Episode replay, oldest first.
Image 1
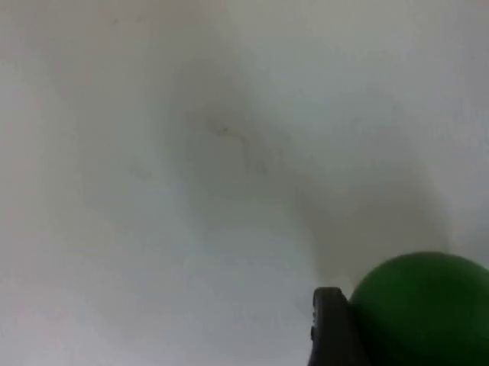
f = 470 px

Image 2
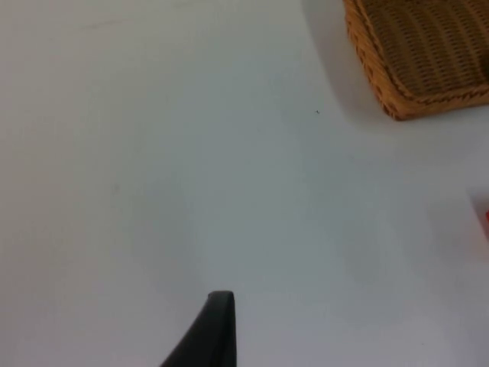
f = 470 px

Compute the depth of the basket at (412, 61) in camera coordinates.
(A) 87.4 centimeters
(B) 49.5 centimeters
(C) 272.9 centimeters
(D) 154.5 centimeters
B
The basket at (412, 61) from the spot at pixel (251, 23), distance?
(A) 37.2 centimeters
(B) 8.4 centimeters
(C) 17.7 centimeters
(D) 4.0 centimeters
C
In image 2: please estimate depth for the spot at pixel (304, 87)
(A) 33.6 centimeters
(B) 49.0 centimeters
B
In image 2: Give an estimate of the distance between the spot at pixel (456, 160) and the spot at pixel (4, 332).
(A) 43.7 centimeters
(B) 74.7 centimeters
A
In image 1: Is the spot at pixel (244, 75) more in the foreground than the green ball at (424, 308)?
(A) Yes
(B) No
B
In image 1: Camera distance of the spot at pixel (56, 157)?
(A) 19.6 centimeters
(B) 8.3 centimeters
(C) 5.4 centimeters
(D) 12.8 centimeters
D
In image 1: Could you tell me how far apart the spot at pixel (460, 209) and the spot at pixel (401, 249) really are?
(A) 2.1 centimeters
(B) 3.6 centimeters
A
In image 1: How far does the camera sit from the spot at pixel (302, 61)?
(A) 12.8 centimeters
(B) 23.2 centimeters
A
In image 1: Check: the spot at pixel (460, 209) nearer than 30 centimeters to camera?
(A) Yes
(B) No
A
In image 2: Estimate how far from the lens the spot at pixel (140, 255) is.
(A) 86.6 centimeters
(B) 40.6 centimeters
B
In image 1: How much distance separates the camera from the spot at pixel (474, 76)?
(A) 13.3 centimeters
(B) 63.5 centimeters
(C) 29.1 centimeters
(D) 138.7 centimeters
A
